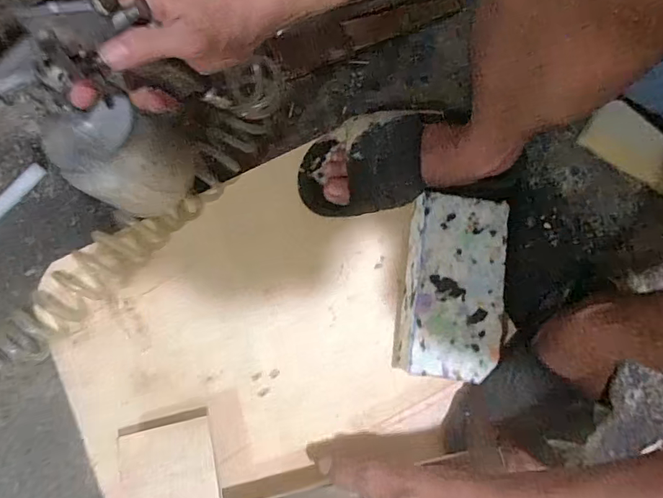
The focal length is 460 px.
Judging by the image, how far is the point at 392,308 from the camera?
1.725 feet

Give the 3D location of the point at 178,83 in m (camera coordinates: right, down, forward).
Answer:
(-0.130, -0.141, 0.370)

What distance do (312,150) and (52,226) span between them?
1.071 ft

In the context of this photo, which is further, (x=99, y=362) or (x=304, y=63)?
(x=304, y=63)

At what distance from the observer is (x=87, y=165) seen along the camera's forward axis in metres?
0.36

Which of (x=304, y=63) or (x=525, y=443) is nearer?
(x=525, y=443)

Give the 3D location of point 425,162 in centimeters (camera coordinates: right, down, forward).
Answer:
(9.9, -9.3, 49.0)

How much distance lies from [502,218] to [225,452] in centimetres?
38.1

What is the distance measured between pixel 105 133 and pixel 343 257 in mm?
290

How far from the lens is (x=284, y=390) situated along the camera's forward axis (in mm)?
499

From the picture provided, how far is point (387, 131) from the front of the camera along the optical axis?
508 millimetres

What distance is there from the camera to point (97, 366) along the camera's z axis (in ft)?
1.58

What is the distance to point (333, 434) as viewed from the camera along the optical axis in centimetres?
49.7

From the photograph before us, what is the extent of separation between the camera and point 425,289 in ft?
1.60

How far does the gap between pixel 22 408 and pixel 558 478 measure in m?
0.51

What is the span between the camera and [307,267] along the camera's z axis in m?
0.54

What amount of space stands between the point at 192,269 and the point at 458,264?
0.958 feet

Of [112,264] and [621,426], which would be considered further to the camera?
[621,426]

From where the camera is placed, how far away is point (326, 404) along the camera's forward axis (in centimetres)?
50.2

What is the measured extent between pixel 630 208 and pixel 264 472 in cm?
52.3

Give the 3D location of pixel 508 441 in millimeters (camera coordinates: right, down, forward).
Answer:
(172, 186, 477)
